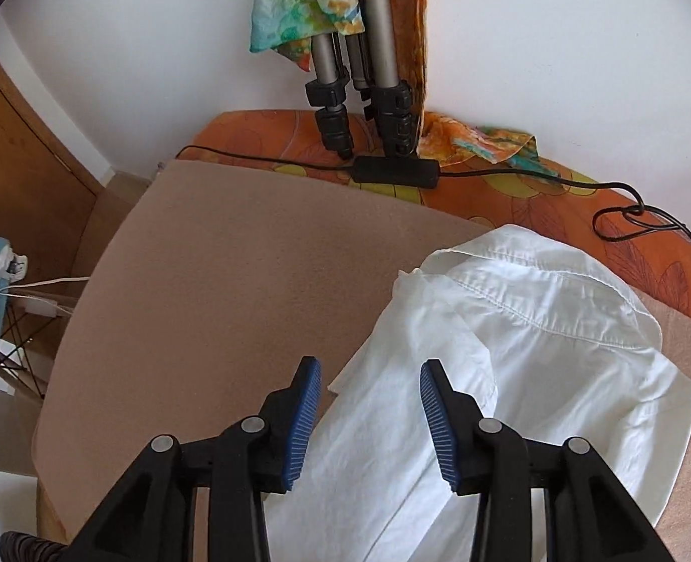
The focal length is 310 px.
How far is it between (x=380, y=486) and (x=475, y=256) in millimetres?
130

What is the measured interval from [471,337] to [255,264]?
15.9 centimetres

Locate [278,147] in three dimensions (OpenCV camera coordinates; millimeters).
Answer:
(-69, -134, 287)

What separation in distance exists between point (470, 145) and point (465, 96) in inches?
2.03

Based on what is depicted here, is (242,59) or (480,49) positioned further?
(242,59)

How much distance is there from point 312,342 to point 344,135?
15.5 centimetres

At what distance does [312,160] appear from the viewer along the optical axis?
0.861ft

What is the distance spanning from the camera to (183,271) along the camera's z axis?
24.4 centimetres

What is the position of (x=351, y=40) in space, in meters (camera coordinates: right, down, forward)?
(0.000, -0.147, 0.147)

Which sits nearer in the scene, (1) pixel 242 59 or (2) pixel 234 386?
(2) pixel 234 386

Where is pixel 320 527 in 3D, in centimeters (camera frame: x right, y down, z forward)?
(-1.5, 12.3, 11.9)

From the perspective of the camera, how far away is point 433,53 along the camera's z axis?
0.175 m

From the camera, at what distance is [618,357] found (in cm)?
11.3

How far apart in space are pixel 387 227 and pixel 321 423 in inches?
5.22

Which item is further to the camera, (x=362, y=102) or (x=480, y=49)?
(x=362, y=102)

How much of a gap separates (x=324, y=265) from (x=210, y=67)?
1.068 feet

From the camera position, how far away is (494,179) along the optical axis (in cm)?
20.4

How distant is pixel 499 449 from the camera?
6.2 centimetres

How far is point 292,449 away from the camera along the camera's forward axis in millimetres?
70

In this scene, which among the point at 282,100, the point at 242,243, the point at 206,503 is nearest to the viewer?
the point at 206,503

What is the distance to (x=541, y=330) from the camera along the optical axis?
5.52 inches

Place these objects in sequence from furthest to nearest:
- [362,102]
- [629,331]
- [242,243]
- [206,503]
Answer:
[362,102] → [242,243] → [206,503] → [629,331]

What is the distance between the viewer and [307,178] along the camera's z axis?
25.0cm
